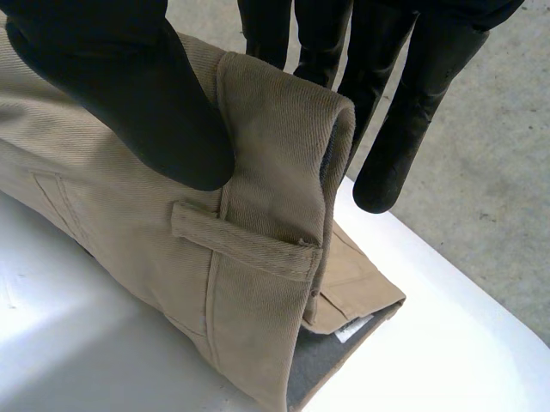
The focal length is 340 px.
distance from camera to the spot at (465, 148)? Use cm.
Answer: 61 centimetres
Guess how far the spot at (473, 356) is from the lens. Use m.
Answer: 0.40 metres
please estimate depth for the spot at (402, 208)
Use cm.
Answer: 67 centimetres
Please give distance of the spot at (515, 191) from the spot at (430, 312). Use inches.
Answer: 13 inches
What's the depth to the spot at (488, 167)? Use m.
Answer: 0.60 metres
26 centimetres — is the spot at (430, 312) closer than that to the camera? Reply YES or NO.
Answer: NO
